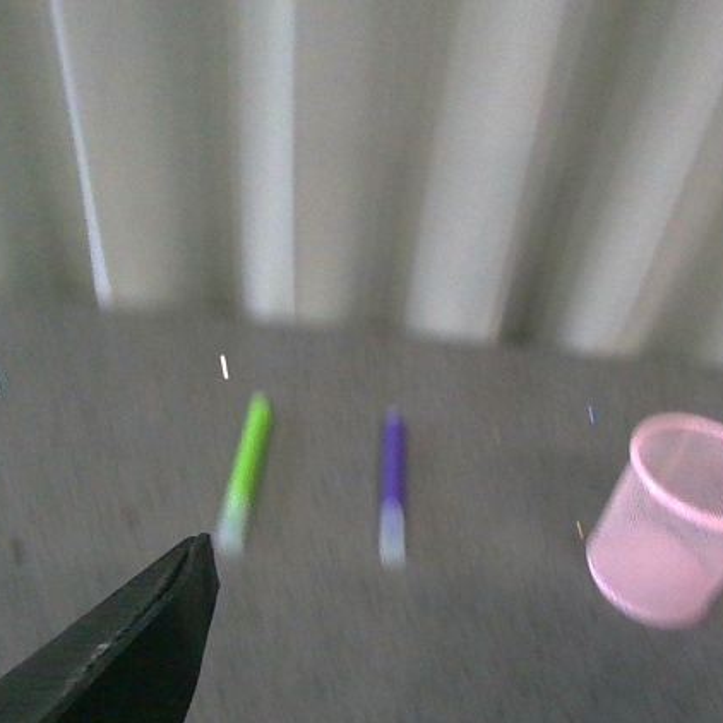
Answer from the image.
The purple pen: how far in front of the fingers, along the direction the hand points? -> 0.271 meters
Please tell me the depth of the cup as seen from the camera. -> 0.437 meters
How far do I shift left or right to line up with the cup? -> 0.172 meters right
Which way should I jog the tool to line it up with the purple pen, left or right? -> left
